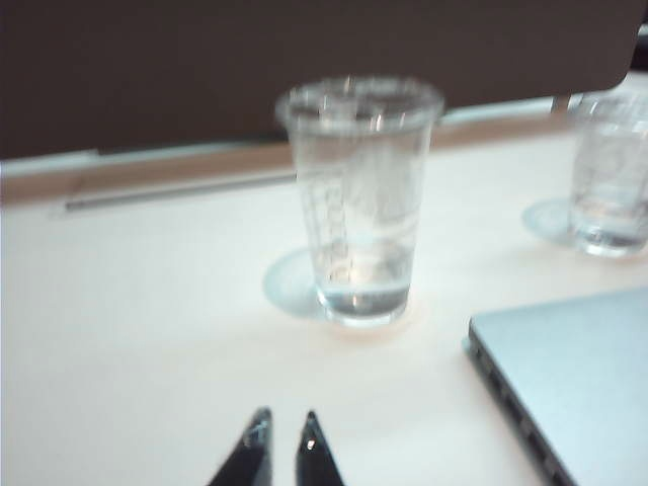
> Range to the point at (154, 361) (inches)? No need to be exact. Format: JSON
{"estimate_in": 12}
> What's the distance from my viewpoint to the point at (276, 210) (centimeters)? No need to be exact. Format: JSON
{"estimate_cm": 48}
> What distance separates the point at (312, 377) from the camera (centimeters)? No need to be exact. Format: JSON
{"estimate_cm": 28}
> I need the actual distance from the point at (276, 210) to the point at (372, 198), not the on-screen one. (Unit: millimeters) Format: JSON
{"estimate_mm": 238}
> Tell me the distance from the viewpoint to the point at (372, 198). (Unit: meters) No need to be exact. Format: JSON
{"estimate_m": 0.26}
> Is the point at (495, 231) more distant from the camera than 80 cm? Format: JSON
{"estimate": false}
